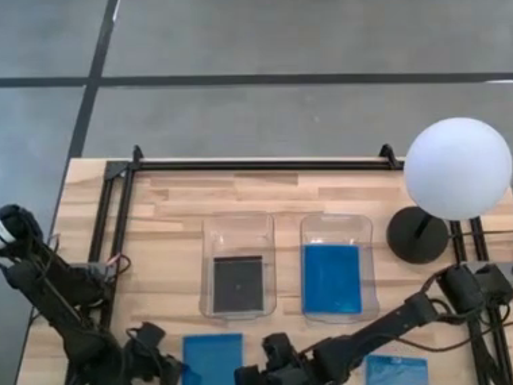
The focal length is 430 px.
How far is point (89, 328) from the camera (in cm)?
75.0
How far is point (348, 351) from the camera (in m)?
0.727
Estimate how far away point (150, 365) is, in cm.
86.8
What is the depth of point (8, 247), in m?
0.699
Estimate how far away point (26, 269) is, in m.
0.665
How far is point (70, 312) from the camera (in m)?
0.723
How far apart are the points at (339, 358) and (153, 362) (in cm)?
38.9
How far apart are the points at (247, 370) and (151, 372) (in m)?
0.206
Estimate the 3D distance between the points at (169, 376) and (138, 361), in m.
0.073
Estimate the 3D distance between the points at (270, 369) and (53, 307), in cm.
41.4
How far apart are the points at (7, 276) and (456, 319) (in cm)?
70.4
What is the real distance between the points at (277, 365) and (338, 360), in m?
0.154
